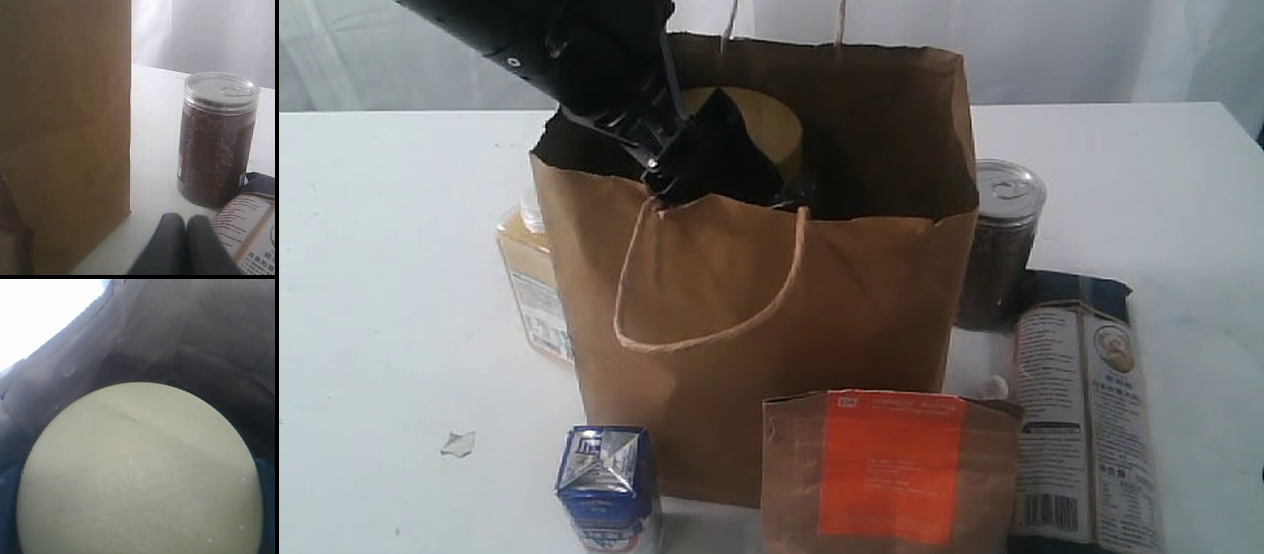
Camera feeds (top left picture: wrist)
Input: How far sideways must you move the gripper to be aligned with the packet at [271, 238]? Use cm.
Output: Close to 7.5 centimetres right.
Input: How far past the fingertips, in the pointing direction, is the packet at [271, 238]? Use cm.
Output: 19.6 centimetres.
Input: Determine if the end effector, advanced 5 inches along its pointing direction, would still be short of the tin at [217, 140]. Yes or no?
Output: yes
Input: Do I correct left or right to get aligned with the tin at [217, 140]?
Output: That's right.
